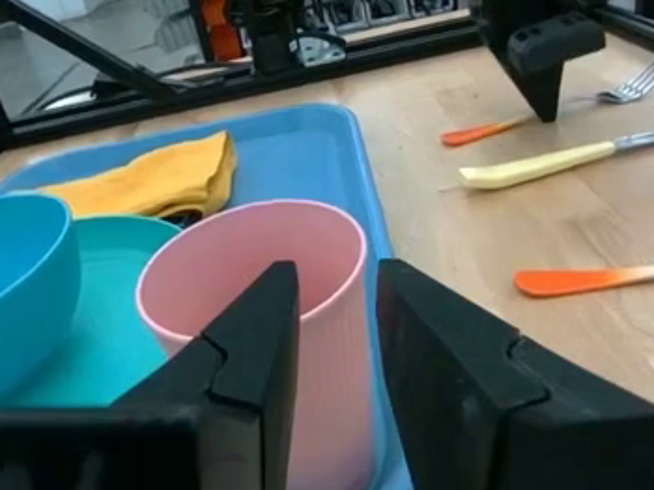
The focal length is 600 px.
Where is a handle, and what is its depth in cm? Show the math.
Position in the image: (507, 174)
Opposite edges: (466, 181), (614, 153)
Size in pixels = sqrt((614 - 466)**2 + (181 - 153)**2) = 151 px
Physical size ~ 10.7 cm
Distance from the camera = focal length * physical size / size in pixels = 600 * 10.7 / 151 = 42.5 cm
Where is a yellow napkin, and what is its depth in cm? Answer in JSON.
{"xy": [174, 182], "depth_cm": 47.1}
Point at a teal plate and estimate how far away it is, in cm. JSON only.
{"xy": [109, 356], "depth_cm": 33.5}
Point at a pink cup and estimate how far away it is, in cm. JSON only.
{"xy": [212, 260], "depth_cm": 23.5}
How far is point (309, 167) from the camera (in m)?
0.51
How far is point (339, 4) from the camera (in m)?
2.22
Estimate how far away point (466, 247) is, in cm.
36.2
